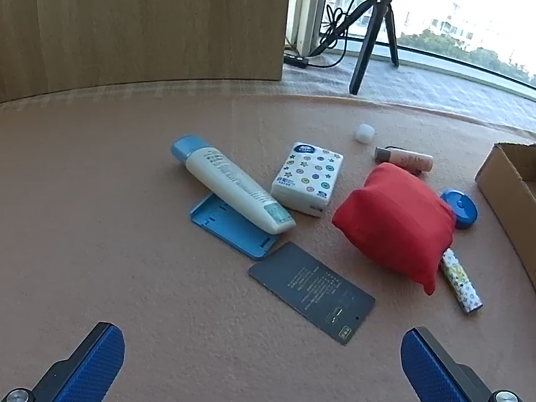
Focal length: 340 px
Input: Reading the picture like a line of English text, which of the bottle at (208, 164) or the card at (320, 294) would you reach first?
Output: the bottle
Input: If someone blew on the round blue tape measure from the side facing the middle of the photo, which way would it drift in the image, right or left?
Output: right
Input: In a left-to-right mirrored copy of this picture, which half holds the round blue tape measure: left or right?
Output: left
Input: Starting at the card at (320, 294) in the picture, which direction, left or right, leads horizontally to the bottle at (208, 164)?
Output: left
